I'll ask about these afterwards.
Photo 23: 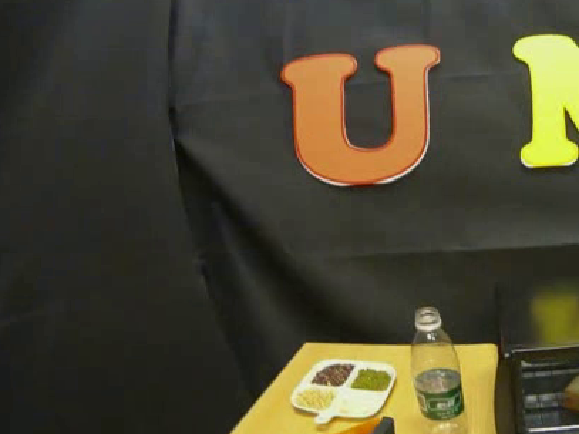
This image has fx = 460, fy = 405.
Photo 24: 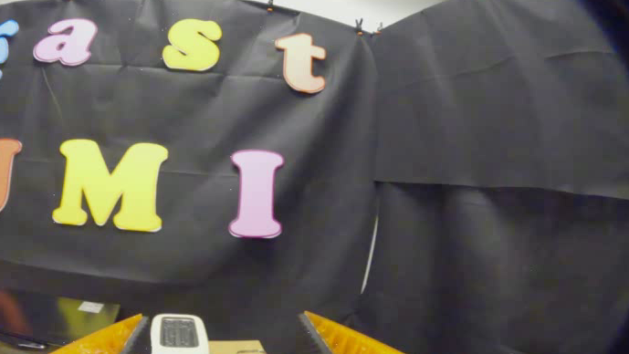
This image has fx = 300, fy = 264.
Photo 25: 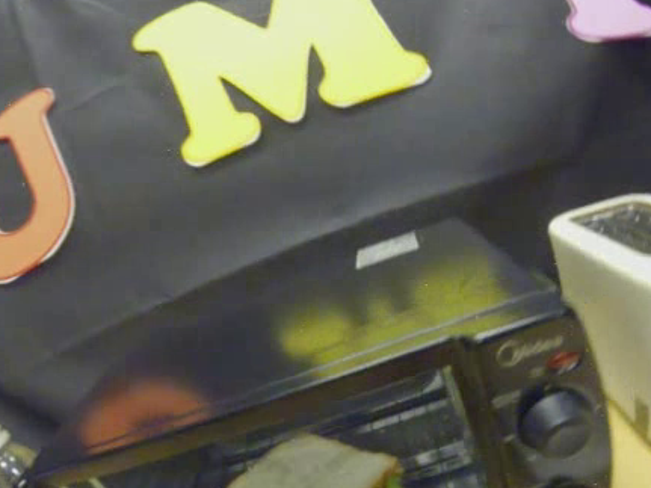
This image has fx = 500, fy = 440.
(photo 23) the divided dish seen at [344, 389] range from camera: 66.9 centimeters
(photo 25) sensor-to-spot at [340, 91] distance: 65.5 centimeters
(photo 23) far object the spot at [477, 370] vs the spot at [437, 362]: The spot at [477, 370]
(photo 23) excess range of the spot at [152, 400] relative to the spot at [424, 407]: 35.1 centimeters
